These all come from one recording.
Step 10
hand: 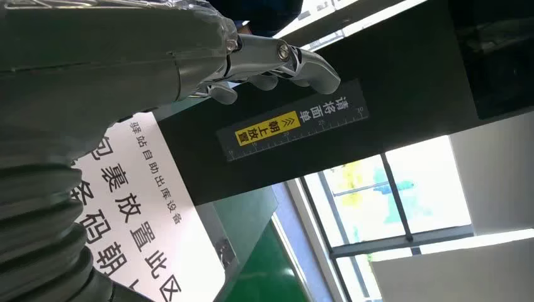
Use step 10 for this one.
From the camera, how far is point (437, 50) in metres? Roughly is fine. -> Approximately 0.29 m.
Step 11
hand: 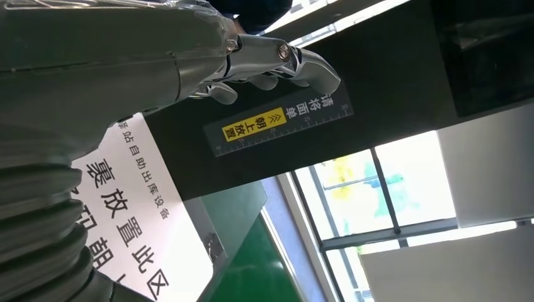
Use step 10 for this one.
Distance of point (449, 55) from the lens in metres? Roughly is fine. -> Approximately 0.29 m.
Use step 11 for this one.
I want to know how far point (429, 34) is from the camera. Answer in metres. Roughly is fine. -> Approximately 0.29 m.
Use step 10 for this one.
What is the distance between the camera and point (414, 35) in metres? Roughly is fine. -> Approximately 0.30 m.
